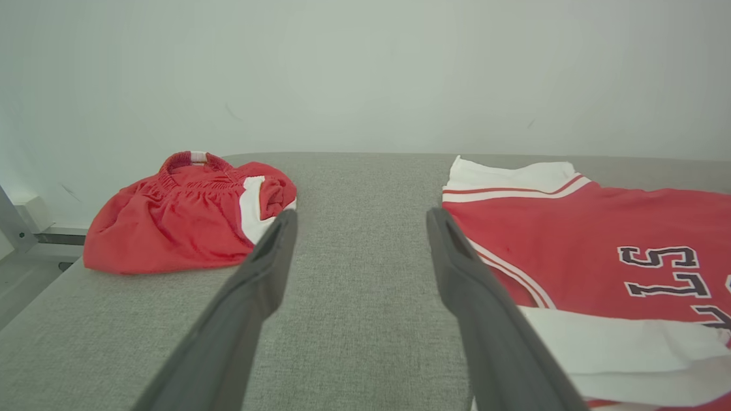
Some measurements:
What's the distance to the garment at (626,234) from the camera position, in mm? Approx. 278mm
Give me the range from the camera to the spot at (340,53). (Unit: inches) Approx. 22.0in
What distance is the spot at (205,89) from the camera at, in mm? Approx. 597mm
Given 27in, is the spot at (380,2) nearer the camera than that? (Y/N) Y
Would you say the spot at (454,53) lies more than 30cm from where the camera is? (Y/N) Y
